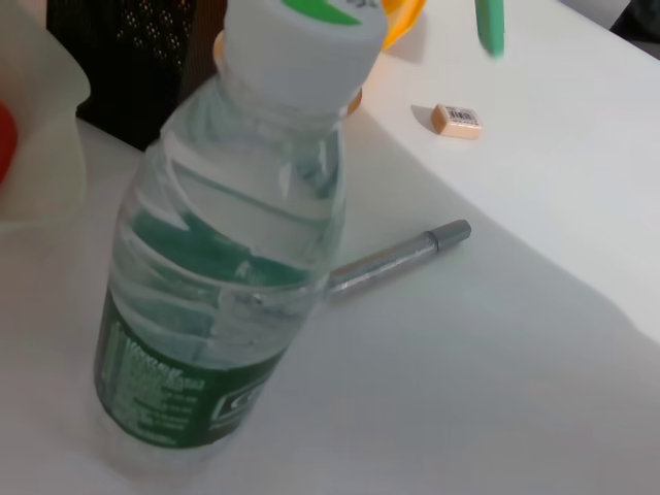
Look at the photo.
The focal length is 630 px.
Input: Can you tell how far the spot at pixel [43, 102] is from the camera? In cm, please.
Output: about 26 cm
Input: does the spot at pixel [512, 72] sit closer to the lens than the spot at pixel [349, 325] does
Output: no
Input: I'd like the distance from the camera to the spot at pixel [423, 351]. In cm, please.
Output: about 31 cm
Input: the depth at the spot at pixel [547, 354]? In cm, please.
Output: about 34 cm
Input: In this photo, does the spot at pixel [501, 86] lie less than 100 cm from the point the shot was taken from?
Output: yes
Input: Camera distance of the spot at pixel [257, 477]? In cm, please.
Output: about 24 cm
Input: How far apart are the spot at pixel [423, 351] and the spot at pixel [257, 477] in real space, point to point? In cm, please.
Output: about 11 cm
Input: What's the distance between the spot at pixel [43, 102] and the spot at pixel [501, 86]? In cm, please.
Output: about 38 cm
